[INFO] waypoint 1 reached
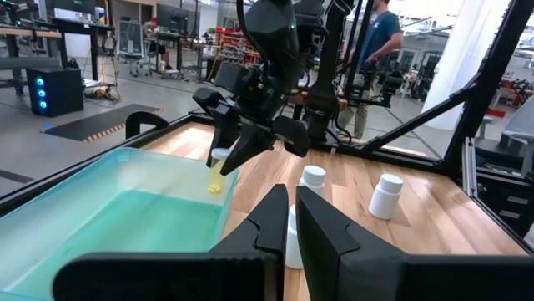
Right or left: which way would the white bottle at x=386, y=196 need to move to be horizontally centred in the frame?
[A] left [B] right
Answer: A
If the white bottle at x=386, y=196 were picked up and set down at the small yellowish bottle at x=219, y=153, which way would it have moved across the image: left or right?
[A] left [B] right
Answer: A
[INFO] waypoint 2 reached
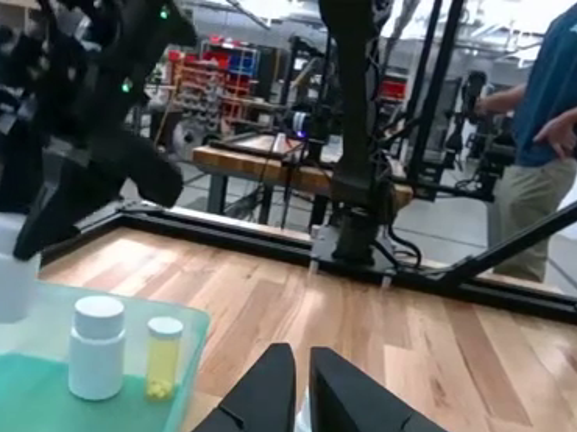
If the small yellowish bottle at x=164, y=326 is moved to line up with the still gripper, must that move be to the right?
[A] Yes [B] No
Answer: A
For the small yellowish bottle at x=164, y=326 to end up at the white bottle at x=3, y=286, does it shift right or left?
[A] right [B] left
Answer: B
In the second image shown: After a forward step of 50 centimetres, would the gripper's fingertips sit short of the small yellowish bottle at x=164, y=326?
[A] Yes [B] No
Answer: B
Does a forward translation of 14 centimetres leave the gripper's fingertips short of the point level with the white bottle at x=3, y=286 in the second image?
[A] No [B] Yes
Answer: B
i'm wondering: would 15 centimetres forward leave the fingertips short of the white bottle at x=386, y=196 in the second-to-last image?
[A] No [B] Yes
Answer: B
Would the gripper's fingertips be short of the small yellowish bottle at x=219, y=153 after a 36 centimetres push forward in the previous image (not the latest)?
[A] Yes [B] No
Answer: B
